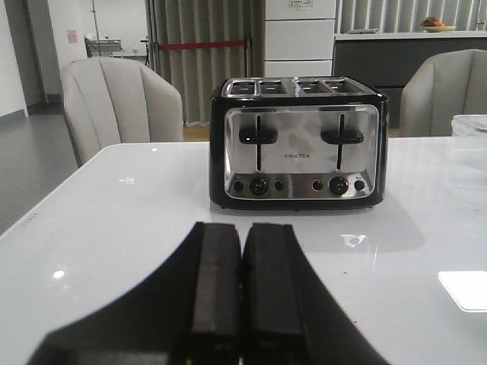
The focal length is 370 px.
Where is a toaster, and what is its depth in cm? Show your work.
Position in the image: (298, 142)
Edge pixels: (210, 143), (386, 143)
Size in pixels = 386 - 210 = 176 px
True size ~ 24.7 cm
Distance from the camera = focal length * true size / size in pixels = 370 * 24.7 / 176 = 51.9 cm
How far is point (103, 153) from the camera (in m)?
0.86
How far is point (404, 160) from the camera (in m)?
0.78
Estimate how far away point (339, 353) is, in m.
0.07
